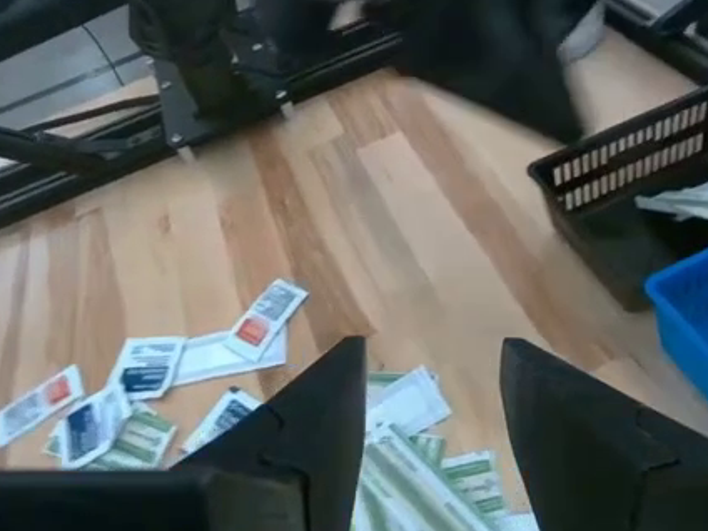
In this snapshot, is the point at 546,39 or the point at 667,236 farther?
the point at 667,236

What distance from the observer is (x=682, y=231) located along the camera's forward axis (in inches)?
13.39

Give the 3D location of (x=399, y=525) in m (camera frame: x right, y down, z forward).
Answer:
(0.024, 0.135, 0.279)

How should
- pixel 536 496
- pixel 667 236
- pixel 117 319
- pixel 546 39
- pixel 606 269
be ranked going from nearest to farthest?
pixel 536 496, pixel 546 39, pixel 606 269, pixel 667 236, pixel 117 319

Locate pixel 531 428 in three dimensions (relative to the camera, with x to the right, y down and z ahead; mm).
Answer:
(29, 27, 87)

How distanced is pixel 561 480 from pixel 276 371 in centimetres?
29.7

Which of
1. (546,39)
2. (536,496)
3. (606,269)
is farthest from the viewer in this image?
(606,269)

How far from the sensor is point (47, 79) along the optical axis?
8.766ft

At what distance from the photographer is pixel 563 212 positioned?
0.32m

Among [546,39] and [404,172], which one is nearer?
[546,39]

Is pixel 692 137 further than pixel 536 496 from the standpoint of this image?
Yes

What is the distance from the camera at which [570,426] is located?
73mm

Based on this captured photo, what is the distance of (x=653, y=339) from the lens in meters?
0.30

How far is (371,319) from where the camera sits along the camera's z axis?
1.200 feet

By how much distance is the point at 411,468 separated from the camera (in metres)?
0.30

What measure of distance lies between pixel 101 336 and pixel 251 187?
17.1cm

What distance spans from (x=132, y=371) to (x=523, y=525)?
0.905 ft

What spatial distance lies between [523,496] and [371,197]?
250 mm

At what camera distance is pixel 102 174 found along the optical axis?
1.765 ft

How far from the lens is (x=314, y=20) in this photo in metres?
0.20

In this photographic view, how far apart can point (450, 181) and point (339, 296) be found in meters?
0.13

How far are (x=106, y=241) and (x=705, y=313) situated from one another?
464 mm

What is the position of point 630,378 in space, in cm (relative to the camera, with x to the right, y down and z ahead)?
(15.6, 6.3, 29.5)
